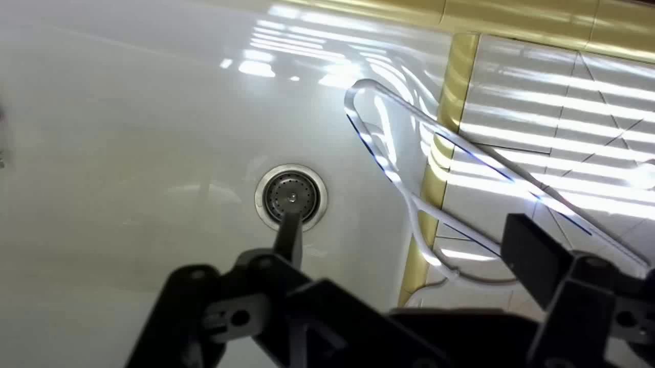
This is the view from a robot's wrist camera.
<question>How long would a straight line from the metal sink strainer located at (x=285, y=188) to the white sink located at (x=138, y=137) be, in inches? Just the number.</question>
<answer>8.6</answer>
